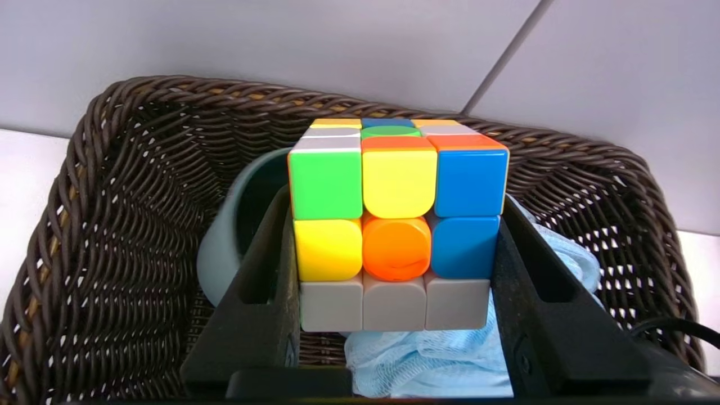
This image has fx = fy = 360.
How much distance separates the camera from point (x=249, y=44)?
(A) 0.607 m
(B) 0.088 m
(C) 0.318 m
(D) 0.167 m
D

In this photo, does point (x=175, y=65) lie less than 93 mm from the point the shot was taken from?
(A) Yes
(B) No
B

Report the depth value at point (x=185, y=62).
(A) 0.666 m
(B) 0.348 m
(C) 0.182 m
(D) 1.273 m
C

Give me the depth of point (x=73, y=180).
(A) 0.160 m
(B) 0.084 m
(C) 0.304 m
A

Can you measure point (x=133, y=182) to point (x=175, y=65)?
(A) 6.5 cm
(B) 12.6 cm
A

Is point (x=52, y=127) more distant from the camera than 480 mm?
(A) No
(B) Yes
A

